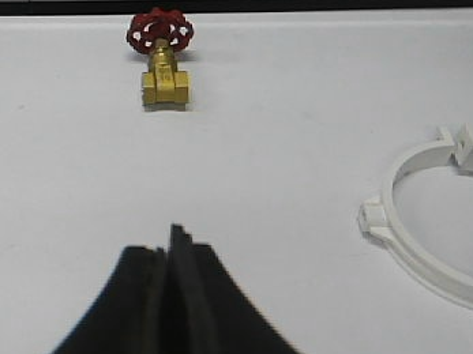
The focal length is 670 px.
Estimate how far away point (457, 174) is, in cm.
45.6
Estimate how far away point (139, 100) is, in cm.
50.2
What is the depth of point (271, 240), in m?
0.41
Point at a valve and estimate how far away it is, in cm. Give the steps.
Pixel: (158, 33)
Edges: (160, 8), (160, 102)
Apparent span = 102 − 8 = 94 px
True span ≈ 7.3 cm
Depth = focal length × true span / apparent span = 670 × 7.3 / 94 = 52.0 cm
